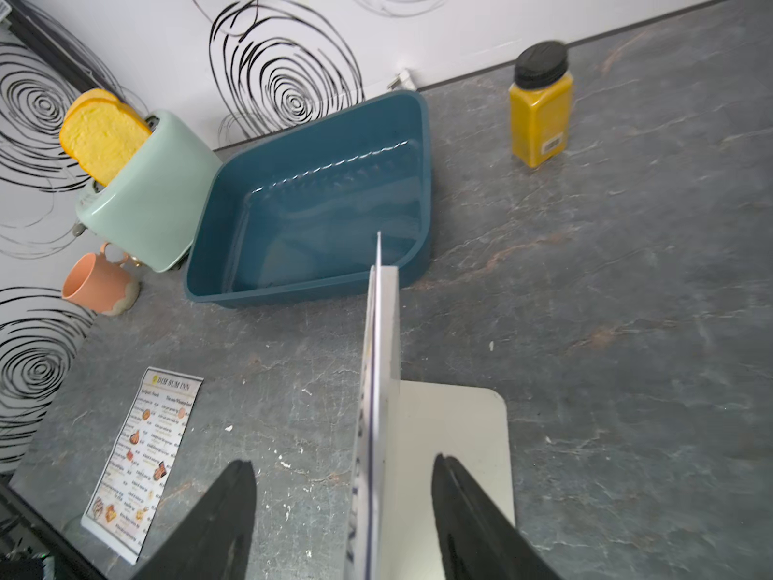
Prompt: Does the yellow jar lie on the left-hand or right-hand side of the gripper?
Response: right

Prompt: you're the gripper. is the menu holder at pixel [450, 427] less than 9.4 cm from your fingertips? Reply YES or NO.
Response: NO

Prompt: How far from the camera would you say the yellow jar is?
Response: 32.3 cm

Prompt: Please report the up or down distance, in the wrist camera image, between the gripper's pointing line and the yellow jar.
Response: up: 8.0 cm

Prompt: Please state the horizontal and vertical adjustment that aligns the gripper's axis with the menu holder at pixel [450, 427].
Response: right: 9.5 cm, then down: 14.5 cm

